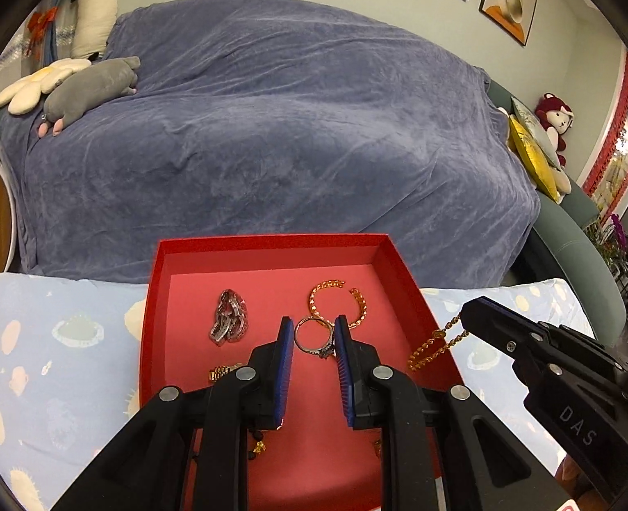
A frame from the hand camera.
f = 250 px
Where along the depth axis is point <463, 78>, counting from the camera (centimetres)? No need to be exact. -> around 94 centimetres
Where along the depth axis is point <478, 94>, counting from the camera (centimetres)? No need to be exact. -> around 97 centimetres
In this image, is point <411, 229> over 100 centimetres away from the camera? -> no
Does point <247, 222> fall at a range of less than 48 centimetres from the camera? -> no
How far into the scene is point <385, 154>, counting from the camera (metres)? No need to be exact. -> around 0.63 metres
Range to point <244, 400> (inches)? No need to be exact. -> around 3 inches
